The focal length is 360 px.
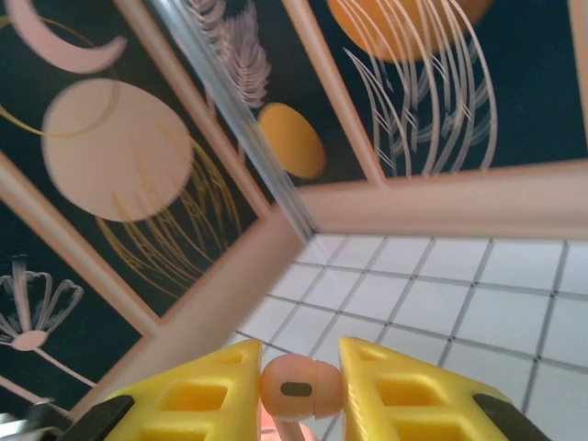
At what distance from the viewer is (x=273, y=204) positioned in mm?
883

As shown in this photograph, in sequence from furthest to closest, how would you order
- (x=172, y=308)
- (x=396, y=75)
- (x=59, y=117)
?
(x=172, y=308), (x=59, y=117), (x=396, y=75)

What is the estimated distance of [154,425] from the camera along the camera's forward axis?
0.188 ft

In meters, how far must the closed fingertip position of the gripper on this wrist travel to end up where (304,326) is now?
0.577

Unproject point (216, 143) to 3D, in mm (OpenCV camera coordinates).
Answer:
(-167, -174, 782)

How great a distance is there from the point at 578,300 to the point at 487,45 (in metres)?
0.335

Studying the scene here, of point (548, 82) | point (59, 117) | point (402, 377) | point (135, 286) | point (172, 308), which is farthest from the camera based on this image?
point (172, 308)

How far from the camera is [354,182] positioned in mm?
750

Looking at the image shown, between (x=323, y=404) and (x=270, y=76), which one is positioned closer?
(x=323, y=404)

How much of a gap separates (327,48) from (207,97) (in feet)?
0.986

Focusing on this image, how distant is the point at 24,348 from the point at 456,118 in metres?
0.745

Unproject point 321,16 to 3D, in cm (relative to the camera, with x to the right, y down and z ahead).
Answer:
(4.2, -31.8, 55.0)

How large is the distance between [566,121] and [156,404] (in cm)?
55.7

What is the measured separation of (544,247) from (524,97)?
0.722ft

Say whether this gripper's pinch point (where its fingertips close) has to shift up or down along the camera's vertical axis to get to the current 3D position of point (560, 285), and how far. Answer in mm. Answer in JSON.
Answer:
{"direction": "down", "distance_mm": 45}

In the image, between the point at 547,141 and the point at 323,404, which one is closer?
the point at 323,404

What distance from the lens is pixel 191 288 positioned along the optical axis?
74.2cm

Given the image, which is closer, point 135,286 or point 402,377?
point 402,377

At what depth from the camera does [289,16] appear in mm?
583

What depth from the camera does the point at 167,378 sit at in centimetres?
7.0

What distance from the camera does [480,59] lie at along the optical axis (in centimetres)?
46.1

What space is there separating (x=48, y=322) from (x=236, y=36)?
595 millimetres

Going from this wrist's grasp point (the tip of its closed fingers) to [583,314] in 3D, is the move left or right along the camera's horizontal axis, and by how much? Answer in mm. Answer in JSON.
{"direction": "right", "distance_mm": 342}

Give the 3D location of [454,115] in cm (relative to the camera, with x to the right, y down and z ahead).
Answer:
(23.6, -16.0, 53.0)

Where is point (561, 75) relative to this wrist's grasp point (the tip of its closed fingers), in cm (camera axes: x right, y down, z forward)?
(31.3, -20.9, 32.9)

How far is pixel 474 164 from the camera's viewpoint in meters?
0.563

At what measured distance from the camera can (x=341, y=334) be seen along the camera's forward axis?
1.942 feet
